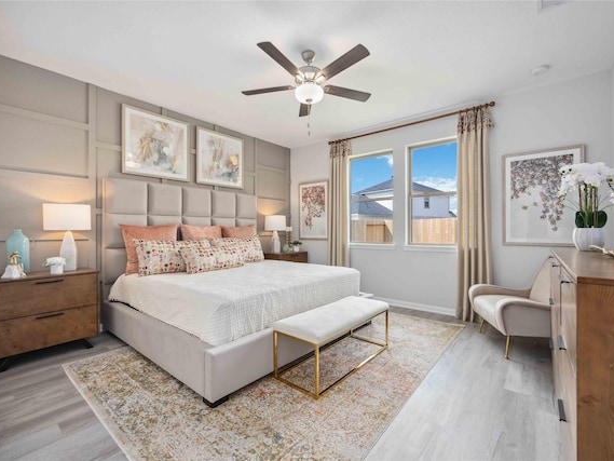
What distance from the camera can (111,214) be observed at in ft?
10.8

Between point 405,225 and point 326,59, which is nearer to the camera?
point 326,59

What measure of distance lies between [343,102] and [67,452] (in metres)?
3.85

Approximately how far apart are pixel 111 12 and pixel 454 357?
393 cm

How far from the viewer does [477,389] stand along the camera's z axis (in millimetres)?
2045

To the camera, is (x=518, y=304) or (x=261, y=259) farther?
(x=261, y=259)

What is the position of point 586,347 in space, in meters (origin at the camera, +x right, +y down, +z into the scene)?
(0.90, 0.38, 0.89)

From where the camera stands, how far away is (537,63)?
271 cm

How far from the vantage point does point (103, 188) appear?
3.31 metres

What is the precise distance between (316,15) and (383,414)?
2807mm

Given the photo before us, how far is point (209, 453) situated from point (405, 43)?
322 centimetres

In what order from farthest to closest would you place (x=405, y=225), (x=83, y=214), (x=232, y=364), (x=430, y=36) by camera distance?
(x=405, y=225), (x=83, y=214), (x=430, y=36), (x=232, y=364)

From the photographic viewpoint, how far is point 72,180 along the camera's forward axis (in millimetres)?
3106

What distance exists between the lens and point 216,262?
10.7 feet

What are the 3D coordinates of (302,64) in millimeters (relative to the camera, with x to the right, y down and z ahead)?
(-38, -1629, 2817)

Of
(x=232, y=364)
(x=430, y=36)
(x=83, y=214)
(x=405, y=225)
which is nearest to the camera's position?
(x=232, y=364)

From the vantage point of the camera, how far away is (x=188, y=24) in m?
2.28

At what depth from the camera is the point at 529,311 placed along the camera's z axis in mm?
2400

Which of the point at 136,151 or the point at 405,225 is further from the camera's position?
the point at 405,225

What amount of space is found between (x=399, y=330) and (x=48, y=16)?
165 inches

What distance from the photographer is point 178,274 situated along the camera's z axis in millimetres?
2983

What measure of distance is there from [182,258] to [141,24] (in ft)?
6.93

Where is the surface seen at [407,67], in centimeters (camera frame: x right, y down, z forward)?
(100, -162, 282)
